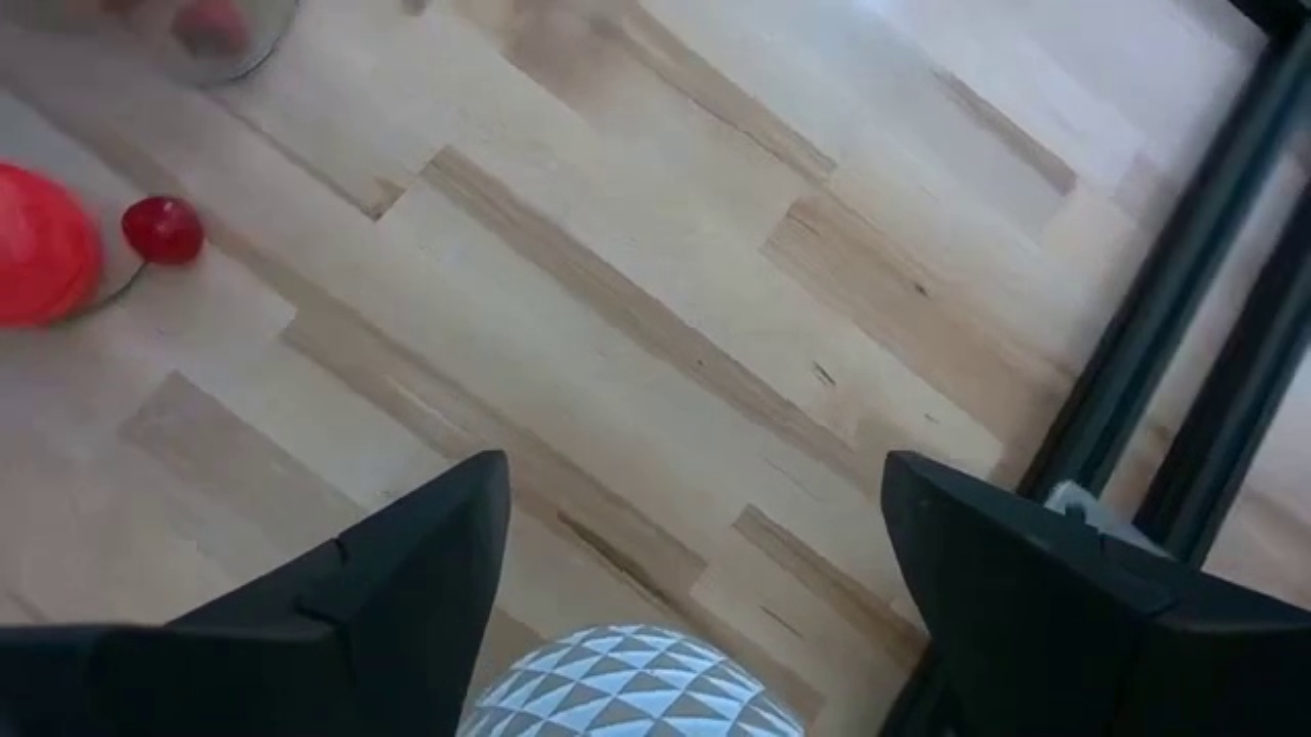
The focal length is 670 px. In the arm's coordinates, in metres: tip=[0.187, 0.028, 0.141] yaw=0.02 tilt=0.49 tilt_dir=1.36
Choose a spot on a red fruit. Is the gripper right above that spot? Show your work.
Red fruit: at (160, 222)
Going straight down, the gripper lands at: (631, 459)
Gap right in the image ≈ -0.167 m
Gap up in the image ≈ 0.081 m
Image right, in the arm's axes = (cos(yaw), sin(yaw)) = (cos(0.02), sin(0.02)) = (1.000, 0.020)
Image up, in the arm's axes = (-sin(yaw), cos(yaw)) = (-0.020, 1.000)
Move = gap right × image right + gap up × image up = -0.167 × (1.000, 0.020) + 0.081 × (-0.020, 1.000) = (-0.169, 0.078) m
Target = tip + move = (0.187, 0.028) + (-0.169, 0.078) = (0.018, 0.106) m
Length of the move = √((-0.169)² + 0.078²) = 0.186 m
Lined up (within 0.02 m)? 0.186 ≥ 0.02, so no
